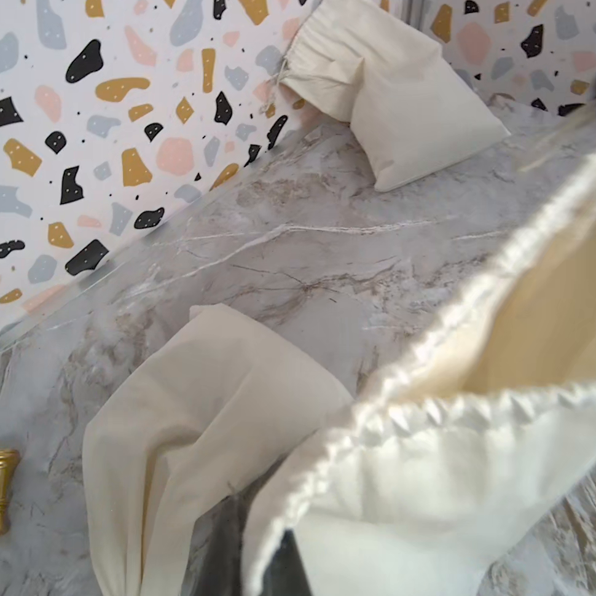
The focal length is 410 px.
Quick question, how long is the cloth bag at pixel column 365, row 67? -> around 27.9 centimetres
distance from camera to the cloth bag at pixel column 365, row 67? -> around 56.9 centimetres
